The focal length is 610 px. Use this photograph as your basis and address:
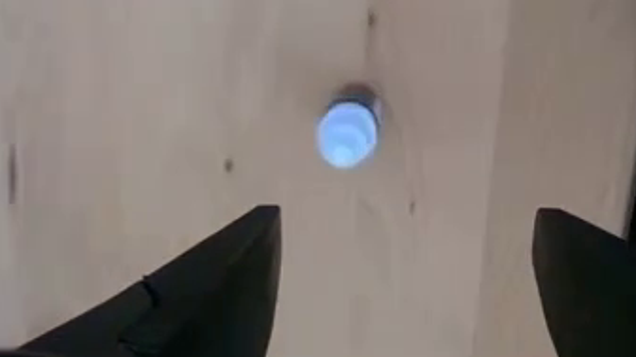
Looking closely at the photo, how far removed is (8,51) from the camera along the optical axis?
228mm

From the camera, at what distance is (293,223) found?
23.5 centimetres

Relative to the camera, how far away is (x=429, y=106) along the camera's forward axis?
0.212m

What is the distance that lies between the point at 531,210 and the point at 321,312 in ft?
0.296

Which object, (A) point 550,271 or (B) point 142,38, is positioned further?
(B) point 142,38

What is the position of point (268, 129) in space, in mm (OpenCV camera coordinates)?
(-18, -18, 223)

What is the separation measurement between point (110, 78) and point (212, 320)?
0.174m

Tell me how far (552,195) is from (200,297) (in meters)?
0.175

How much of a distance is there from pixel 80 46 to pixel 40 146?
1.74 inches

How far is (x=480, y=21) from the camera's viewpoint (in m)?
0.199

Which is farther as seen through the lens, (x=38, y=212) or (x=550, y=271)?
(x=38, y=212)

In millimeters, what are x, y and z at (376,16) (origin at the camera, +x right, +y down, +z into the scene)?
(20, -55, 203)

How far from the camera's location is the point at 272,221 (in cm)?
10.0

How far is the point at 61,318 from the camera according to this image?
0.875 feet

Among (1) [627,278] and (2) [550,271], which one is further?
(2) [550,271]

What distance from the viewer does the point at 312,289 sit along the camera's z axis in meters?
0.244

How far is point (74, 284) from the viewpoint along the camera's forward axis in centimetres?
26.0
